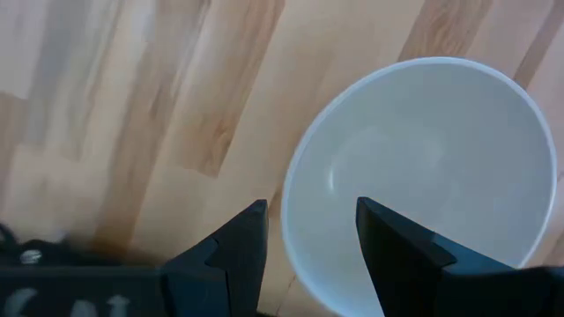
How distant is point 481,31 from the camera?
0.683 feet

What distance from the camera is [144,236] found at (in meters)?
0.212

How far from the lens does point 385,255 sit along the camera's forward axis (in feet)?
0.268

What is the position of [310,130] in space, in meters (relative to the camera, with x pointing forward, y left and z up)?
(0.202, -0.018, 0.022)

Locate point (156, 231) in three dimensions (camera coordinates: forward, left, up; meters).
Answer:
(0.212, 0.096, -0.052)

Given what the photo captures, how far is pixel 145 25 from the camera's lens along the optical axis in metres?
0.181

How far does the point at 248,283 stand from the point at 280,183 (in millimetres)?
142

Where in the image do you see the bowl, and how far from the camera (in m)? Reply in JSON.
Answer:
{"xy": [423, 186], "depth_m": 0.230}

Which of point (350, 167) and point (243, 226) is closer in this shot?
point (243, 226)

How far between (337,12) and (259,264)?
0.578 ft

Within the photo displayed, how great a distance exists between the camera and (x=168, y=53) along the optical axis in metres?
0.187

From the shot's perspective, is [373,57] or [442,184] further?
[442,184]

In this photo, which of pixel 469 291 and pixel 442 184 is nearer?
pixel 469 291

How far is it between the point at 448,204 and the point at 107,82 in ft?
0.895

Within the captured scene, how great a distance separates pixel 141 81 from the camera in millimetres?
188

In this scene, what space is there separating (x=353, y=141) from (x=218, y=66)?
0.364 ft

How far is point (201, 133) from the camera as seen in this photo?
20.0cm

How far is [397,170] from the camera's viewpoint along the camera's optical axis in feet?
0.737
